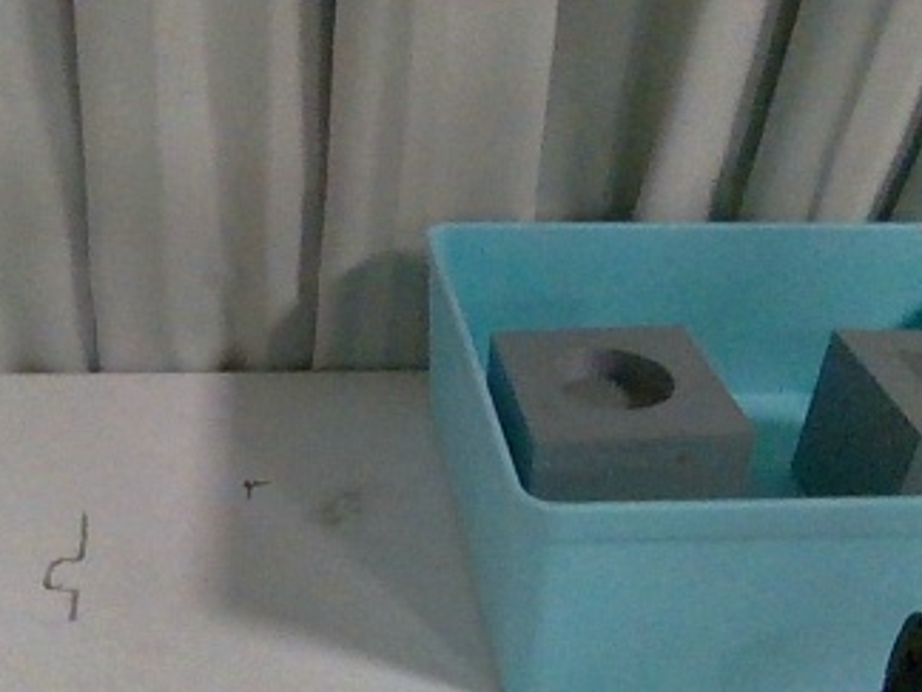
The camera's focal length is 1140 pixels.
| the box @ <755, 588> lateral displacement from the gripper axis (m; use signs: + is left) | -0.154 |
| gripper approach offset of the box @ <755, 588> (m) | 0.236 |
